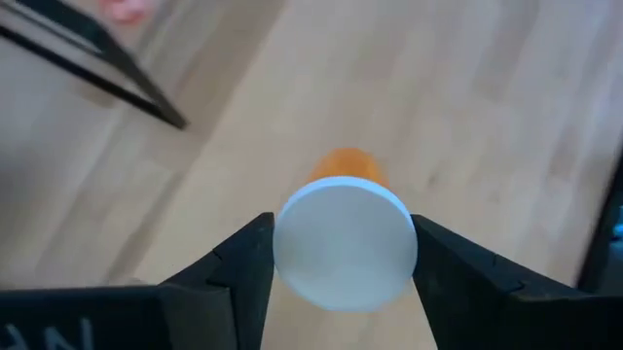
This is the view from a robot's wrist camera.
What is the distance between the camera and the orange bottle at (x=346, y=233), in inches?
3.8 inches, roughly.
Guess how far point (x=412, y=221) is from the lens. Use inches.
Its depth is about 3.8 inches.
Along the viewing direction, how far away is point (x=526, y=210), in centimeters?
Its depth is about 38.6 centimeters.
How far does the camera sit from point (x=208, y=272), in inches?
It's about 2.6 inches away.
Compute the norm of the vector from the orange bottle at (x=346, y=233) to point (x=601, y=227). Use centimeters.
Somewhere around 48.1 centimeters.
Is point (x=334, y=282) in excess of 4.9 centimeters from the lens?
Yes
